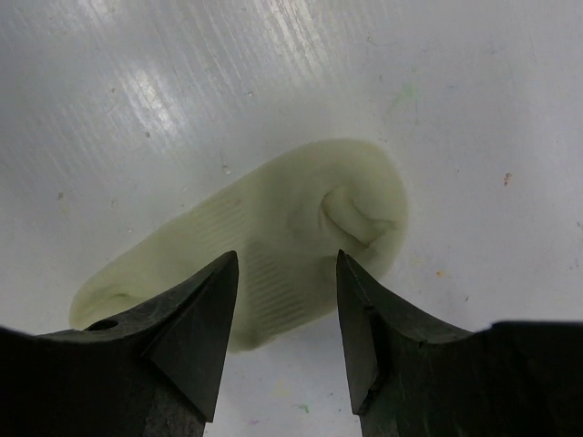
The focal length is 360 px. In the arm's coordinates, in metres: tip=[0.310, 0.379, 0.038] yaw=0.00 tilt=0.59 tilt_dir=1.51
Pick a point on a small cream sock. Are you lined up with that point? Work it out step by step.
Small cream sock: at (329, 196)
Going straight down, the gripper lands at: (286, 241)
Offset right in the image ≈ 0.020 m
Offset up in the image ≈ 0.022 m
Image right, in the arm's axes = (cos(yaw), sin(yaw)) = (cos(0.00), sin(0.00)) = (1.000, 0.000)
Image up, in the arm's axes = (-sin(yaw), cos(yaw)) = (0.000, 1.000)
Move = offset right × image right + offset up × image up = 0.020 × (1.000, 0.000) + 0.022 × (0.000, 1.000) = (0.020, 0.022) m
Target = tip + move = (0.310, 0.379) + (0.020, 0.022) = (0.330, 0.401) m
Distance to move = √(0.020² + 0.022²) = 0.030 m
Lined up (within 0.02 m)? 0.030 ≥ 0.02, so no
